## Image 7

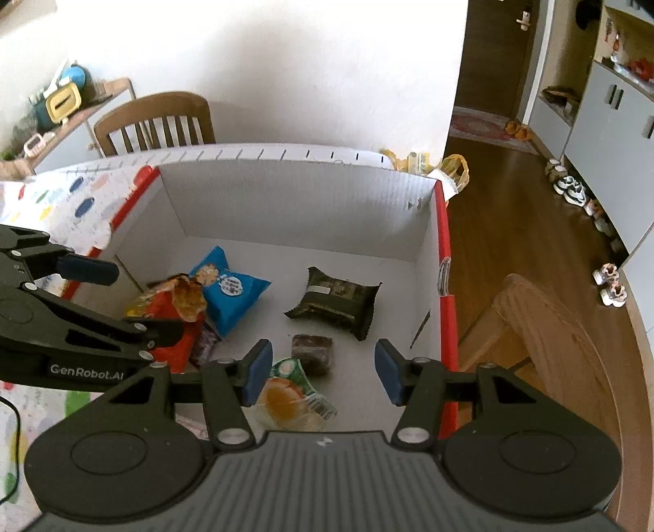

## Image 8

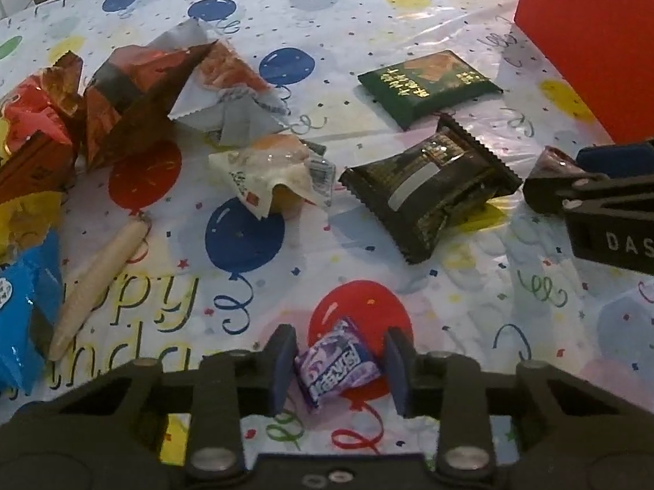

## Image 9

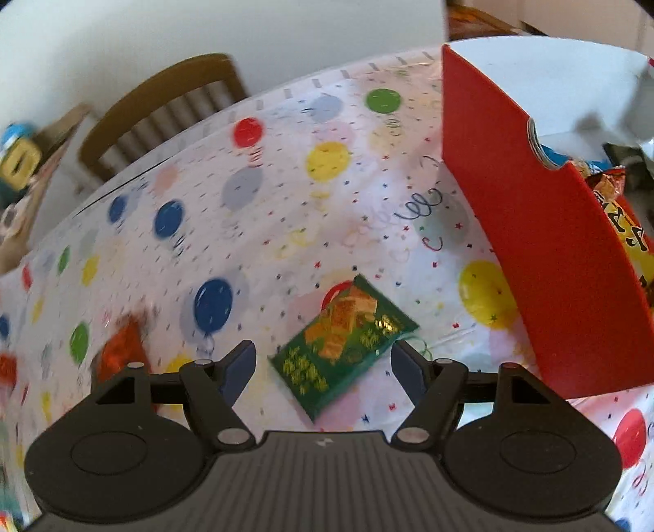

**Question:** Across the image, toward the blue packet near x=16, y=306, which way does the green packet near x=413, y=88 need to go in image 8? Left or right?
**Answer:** left

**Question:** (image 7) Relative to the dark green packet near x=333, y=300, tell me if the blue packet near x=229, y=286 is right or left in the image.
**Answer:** left

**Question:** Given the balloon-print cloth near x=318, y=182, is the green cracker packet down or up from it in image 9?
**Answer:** down

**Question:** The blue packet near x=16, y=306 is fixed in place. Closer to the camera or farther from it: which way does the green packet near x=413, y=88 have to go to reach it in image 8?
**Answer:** closer

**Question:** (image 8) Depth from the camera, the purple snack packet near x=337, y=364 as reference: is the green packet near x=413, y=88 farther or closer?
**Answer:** farther

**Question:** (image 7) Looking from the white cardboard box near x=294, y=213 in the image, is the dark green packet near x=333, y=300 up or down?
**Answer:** down

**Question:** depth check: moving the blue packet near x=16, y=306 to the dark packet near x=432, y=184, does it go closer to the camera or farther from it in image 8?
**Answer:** farther

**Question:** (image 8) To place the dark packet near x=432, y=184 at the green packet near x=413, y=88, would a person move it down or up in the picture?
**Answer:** up

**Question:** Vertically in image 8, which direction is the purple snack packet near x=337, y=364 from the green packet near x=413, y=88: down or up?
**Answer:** down

